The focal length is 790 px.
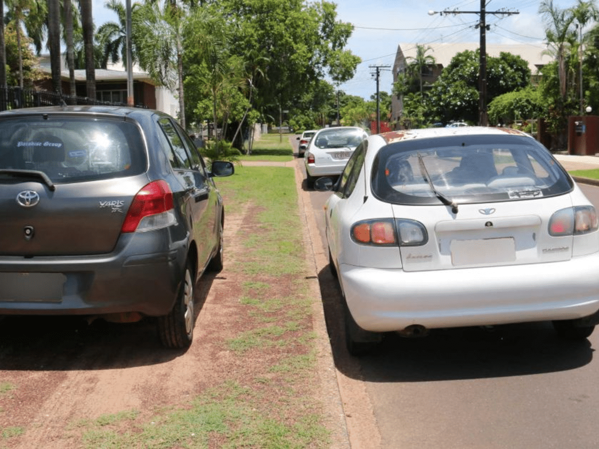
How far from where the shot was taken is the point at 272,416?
421 centimetres

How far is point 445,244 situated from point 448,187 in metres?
0.44

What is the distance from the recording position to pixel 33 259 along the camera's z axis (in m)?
4.89

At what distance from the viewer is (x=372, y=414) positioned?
450 centimetres

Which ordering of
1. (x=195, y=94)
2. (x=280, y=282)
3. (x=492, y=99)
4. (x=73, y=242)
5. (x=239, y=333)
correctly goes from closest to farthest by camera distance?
1. (x=73, y=242)
2. (x=239, y=333)
3. (x=280, y=282)
4. (x=195, y=94)
5. (x=492, y=99)

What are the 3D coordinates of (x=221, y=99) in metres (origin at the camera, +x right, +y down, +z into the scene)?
(-3.50, -5.59, 35.31)

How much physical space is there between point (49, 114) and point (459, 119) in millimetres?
66877

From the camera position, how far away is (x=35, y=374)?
196 inches

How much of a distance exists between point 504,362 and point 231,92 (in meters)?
32.0

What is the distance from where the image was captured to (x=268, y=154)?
137 feet

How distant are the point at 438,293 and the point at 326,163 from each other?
1542 cm

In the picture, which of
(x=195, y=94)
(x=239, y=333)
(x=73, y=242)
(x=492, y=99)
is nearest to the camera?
(x=73, y=242)

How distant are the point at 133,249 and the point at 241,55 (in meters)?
38.5

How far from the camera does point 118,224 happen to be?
4941 mm

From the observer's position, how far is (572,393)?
472 cm

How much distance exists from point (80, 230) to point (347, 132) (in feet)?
54.7

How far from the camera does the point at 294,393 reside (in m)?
4.58

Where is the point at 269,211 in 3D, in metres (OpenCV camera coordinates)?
(-0.53, -0.23, 13.76)

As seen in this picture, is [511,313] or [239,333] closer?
[511,313]

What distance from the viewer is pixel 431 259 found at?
494 centimetres

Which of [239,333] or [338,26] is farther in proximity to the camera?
[338,26]

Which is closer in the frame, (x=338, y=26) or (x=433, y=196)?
(x=433, y=196)

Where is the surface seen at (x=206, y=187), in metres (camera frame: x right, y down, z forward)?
(-0.85, -0.33, 7.14)
